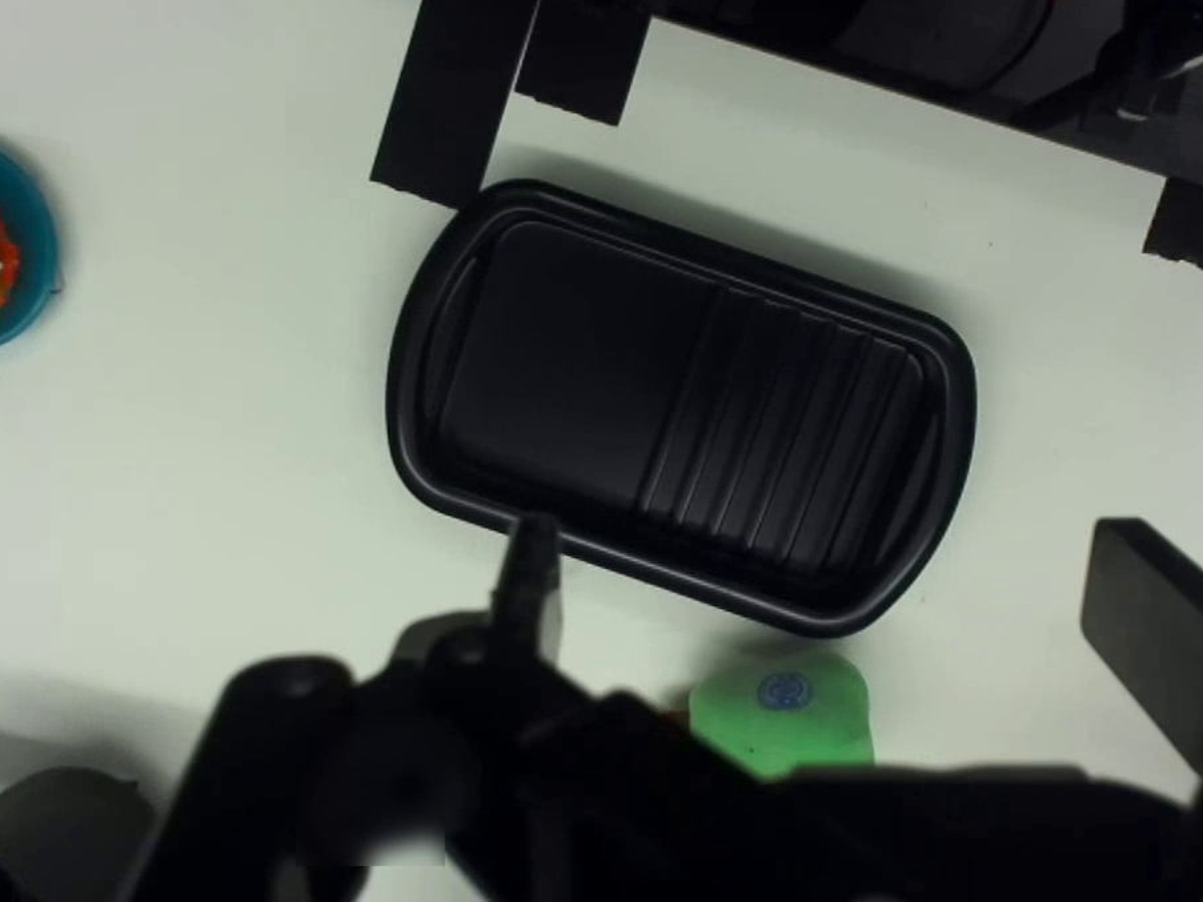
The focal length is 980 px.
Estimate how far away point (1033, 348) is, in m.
0.453
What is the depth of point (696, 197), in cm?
45.4
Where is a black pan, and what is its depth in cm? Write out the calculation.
Pixel: (560, 381)
Edge pixels: (398, 315), (957, 506)
Apparent span = √((957 − 398)² + (506 − 315)²) = 591 px
Physical span ≈ 26.4 cm
Distance = focal length × physical span ÷ apparent span = 980 × 26.4 ÷ 591 = 43.8 cm
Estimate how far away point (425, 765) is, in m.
0.114
